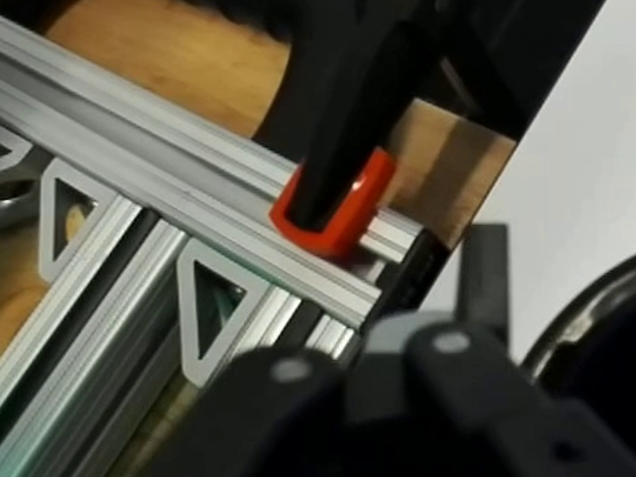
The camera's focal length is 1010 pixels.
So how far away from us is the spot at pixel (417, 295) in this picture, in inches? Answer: 12.4
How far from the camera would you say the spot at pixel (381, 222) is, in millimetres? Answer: 318
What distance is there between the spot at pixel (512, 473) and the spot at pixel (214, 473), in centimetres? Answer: 3.0
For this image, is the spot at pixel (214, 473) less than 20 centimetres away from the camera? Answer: yes
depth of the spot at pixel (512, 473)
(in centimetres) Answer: 9.2
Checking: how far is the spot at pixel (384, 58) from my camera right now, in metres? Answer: 0.311
